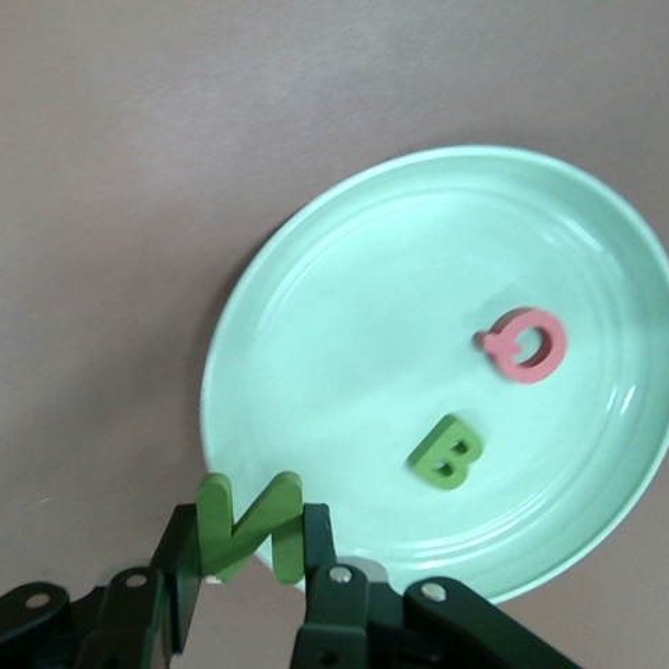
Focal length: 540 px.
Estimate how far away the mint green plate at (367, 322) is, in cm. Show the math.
Actual span: about 18.2 cm
Opposite edges: (362, 557), (550, 157)
Apparent span = sqrt((550 - 362)^2 + (557 - 157)^2) = 442 px
Depth = focal length * actual span / apparent span = 540 * 18.2 / 442 = 22.2 cm
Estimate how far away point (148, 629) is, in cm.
9.4
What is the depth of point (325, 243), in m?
0.210
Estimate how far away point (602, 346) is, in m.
0.233
